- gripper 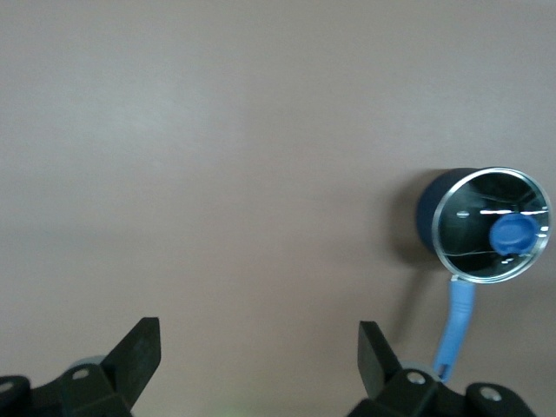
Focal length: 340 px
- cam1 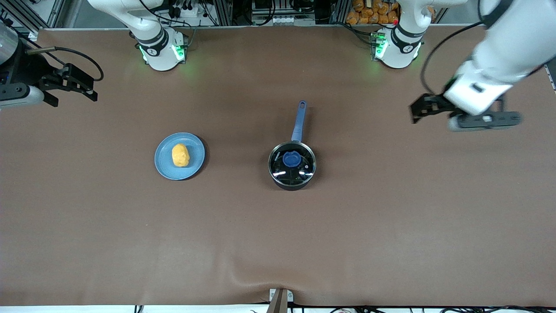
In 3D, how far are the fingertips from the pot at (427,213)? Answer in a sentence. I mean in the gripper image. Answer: The gap is 42.4 cm.
